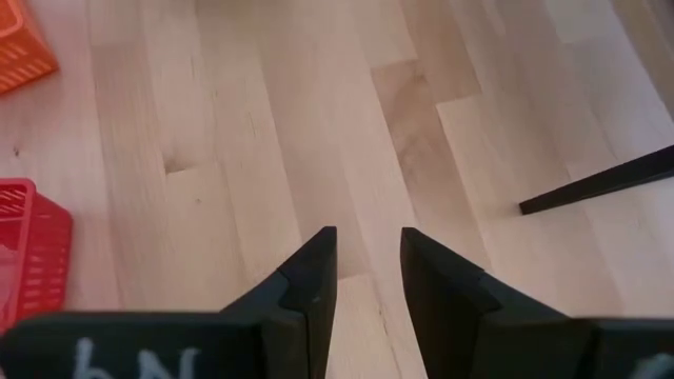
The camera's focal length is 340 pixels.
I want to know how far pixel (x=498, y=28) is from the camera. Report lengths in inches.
12.6
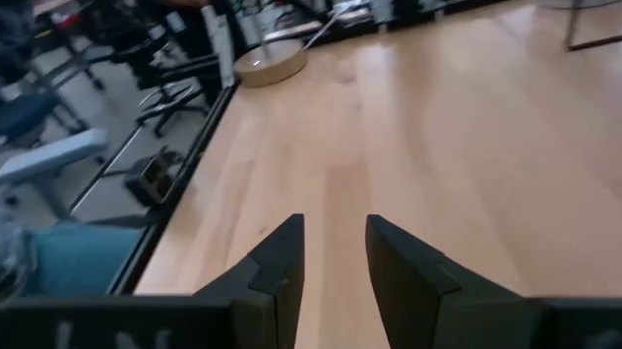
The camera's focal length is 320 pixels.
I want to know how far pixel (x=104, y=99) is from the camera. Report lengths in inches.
107.2
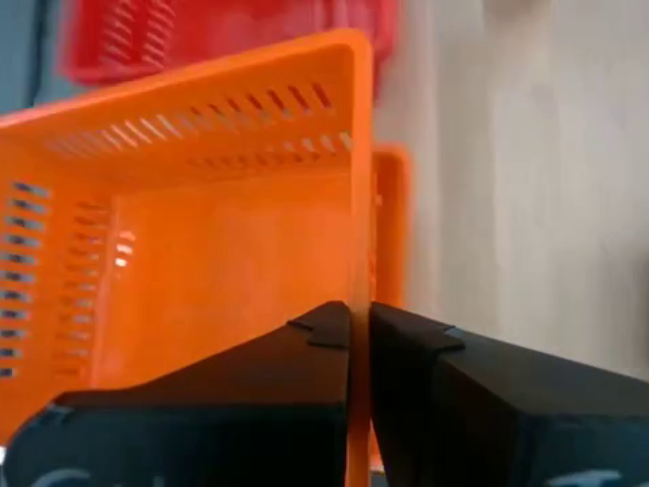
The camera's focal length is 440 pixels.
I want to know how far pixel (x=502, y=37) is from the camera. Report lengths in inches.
16.8
